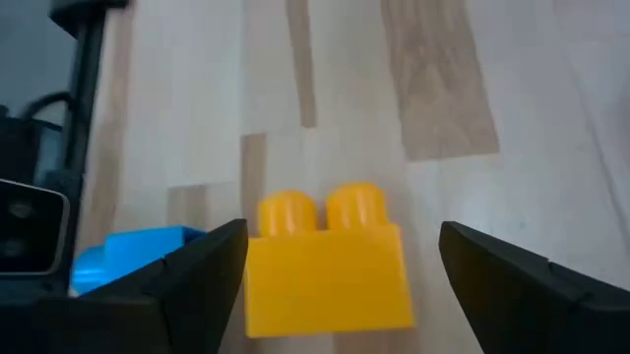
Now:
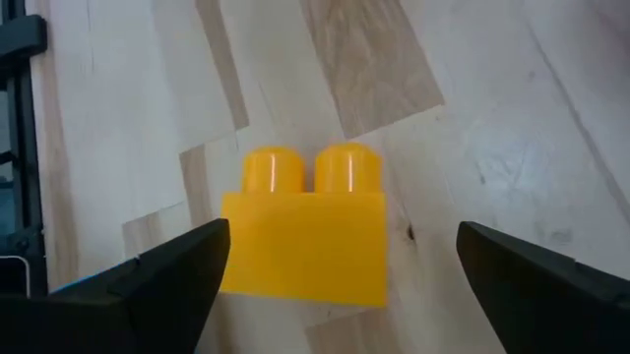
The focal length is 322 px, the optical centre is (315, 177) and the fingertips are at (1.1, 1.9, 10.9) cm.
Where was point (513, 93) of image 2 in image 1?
[560, 156]
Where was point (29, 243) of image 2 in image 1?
[68, 184]
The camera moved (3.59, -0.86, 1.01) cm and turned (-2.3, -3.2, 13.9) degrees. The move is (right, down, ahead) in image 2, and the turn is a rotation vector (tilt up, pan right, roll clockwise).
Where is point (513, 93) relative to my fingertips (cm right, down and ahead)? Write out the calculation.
Match in image 1: (560, 156)
Lens distortion: small
Corrected for the turn = (560, 156) rotated by (2.3, 3.2, -13.9) degrees = (577, 78)
Parallax in x = 577 - 513 = 64 px
Pixels from centre = 577 - 315 = 262 px
Depth = (focal length * move right - pixels from centre * move ahead) / parallax = (322 * 3.59 - 262 * 1.01) / 64 = (1155.98 - 264.62) / 64 = 891.36 / 64 = 13.9 cm
Right of the camera = (x - centre x) * depth / focal length = (513 - 315) * 13.9 / 322 = 8.5 cm
Down from the camera = (y - centre y) * depth / focal length = (93 - 177) * 13.9 / 322 = -3.6 cm
Offset = (right, down, depth) - fingertips = (8.5, -3.6, 13.9) - (1.1, 1.9, 10.9) = (7.4, -5.5, 3.0) cm
If I closed now, would that point be between the fingertips? no
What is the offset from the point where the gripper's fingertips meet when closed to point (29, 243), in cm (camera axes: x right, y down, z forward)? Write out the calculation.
Match in image 1: (68, 184)
Lens distortion: small
Corrected for the turn = (68, 184) rotated by (2.3, 3.2, -13.9) degrees = (103, 226)
Parallax in x = 103 - 29 = 74 px
Pixels from centre = 103 - 315 = -212 px
Depth = (focal length * move right - pixels from centre * move ahead) / parallax = (322 * 3.59 - (-212) * 1.01) / 74 = (1155.98 - (-214.12)) / 74 = 1370.1 / 74 = 18.5 cm
Right of the camera: about -16.6 cm
Down from the camera: about 3.8 cm
Offset = (right, down, depth) - fingertips = (-16.6, 3.8, 18.5) - (1.1, 1.9, 10.9) = (-17.7, 1.9, 7.6) cm
If I closed now, would that point be between the fingertips? no
